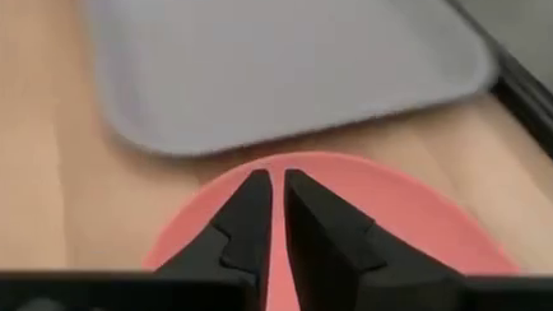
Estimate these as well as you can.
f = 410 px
How far from the camera would you say pixel column 205, row 131 is, in meters? Roughly is fine.
0.33 m

Please tell me the depth of pixel column 537, row 227 as seen from the camera. Give it in meters. Roughly is fine.
0.30 m

Can you estimate how far pixel column 419, row 91 is from pixel column 537, row 227, in meters? Roughly is fine.
0.15 m

How far does the camera sit from pixel column 173, row 108, in meters? Roughly is fine.
0.33 m

Order pixel column 419, row 91 and pixel column 177, row 189 by distance to the camera: which is closest?
Pixel column 177, row 189

camera to pixel column 60, row 147 distance pls
Give it in meters. Roughly is fine.
0.30 m

So how far away from us is pixel column 134, row 82 in this picture, in meters? Roughly is fine.
0.34 m

